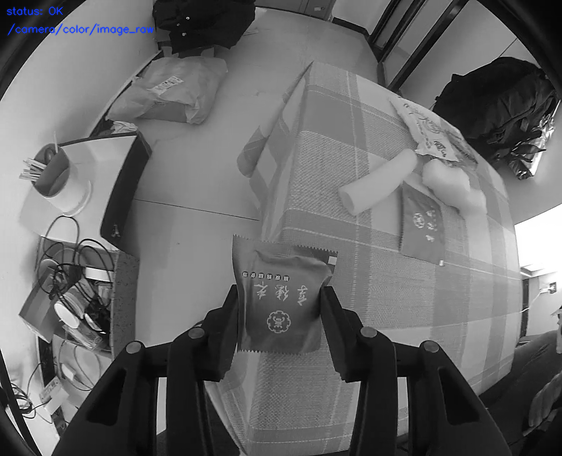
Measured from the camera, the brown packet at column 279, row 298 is 108 millimeters away.
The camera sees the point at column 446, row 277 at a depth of 155 millimeters.
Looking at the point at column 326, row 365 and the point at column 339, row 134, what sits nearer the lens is the point at column 326, row 365.
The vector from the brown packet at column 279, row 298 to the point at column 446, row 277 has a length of 162 millimeters.
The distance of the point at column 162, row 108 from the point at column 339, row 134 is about 643 millimeters.
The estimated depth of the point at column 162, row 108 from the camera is 518 millimeters.
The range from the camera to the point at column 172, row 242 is 518 millimeters.
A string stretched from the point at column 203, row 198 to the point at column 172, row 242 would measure 147 millimeters.
